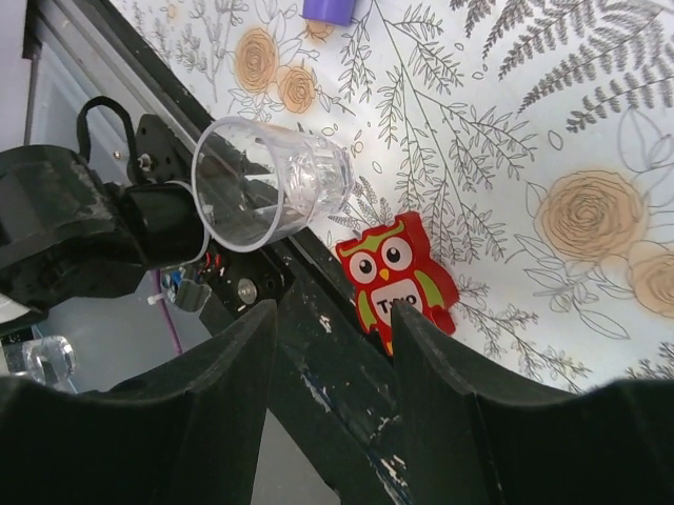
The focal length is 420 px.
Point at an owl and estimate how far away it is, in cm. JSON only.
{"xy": [390, 267], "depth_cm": 21.8}
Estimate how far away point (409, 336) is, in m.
0.112
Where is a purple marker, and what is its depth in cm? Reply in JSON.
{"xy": [329, 15], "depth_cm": 20.5}
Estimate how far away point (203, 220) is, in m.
0.211
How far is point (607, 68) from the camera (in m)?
0.162
